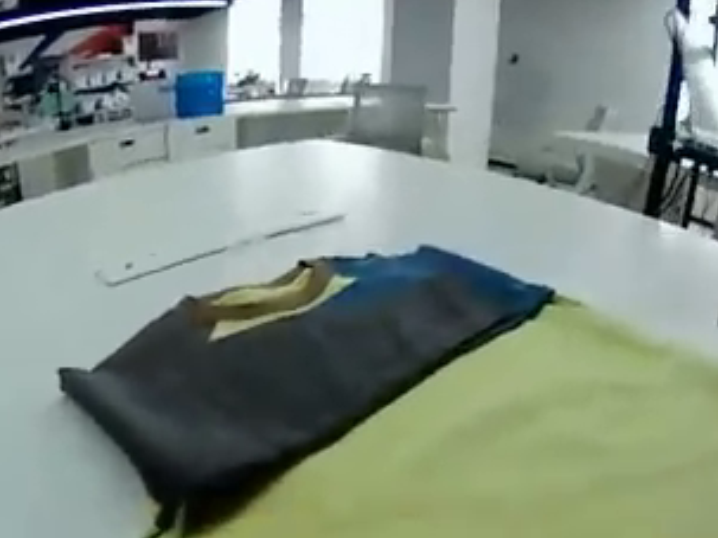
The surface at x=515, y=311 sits 0.37 metres from the camera.
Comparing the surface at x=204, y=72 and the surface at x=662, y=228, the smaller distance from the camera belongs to the surface at x=662, y=228.
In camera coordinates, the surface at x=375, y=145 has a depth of 2.98 metres.
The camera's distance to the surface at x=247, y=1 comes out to 6.70 metres.
